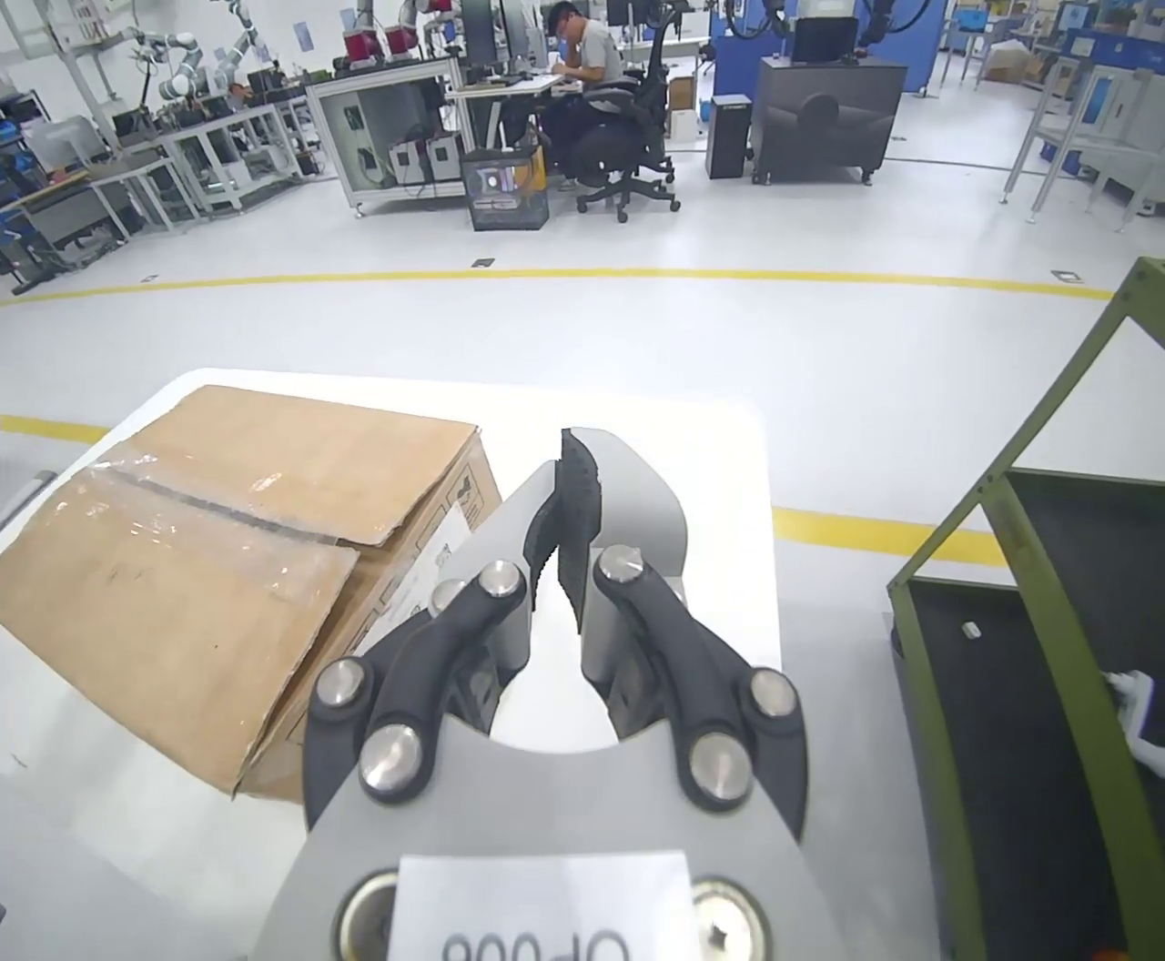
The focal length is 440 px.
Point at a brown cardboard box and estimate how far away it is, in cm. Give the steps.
Location: (192, 579)
Edge pixels: (118, 721), (333, 404)
Size in the image = sqrt((333 - 118)^2 + (721 - 404)^2) = 383 px
Physical size: about 24.1 cm
Depth = focal length * physical size / size in the image = 440 * 24.1 / 383 = 27.7 cm
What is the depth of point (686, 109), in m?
3.991
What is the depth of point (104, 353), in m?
2.257
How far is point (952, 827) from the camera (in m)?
0.573
